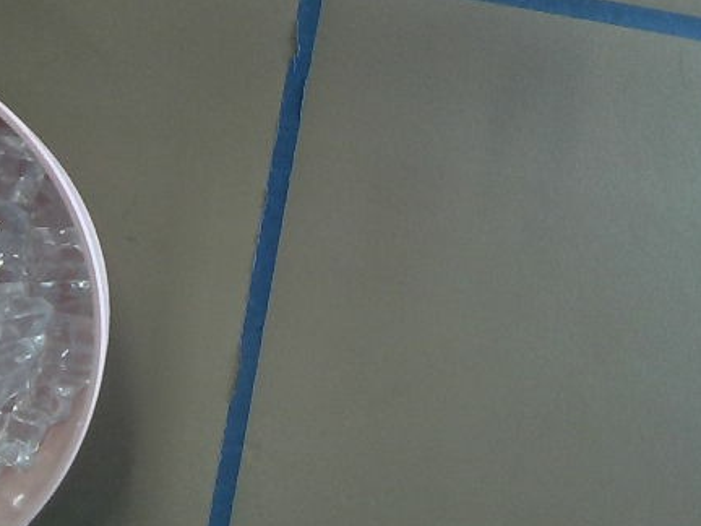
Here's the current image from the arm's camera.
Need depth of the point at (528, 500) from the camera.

It's roughly 36.9 centimeters from the lens.

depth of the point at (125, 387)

I'd say 35.0 centimeters.

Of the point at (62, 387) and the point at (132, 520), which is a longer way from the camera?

the point at (132, 520)

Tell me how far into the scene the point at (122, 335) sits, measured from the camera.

Roughly 34.7 centimeters.

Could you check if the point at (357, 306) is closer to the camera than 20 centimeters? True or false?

False

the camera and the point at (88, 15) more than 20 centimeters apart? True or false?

True

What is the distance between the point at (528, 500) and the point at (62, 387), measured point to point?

Around 22.2 centimeters.

